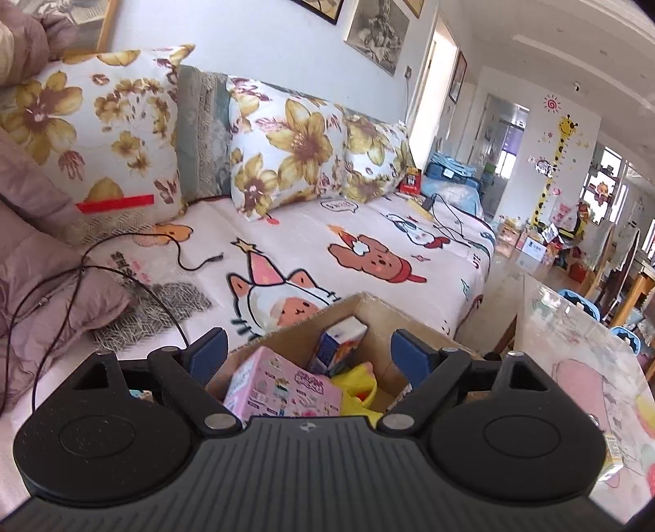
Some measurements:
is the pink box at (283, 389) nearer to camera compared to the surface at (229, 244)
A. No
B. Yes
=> B
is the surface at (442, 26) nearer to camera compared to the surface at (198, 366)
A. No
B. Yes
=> A
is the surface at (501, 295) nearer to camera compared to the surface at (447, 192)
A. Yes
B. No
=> B
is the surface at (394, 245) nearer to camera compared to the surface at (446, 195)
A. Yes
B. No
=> A
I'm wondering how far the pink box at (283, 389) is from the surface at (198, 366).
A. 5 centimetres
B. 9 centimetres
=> B
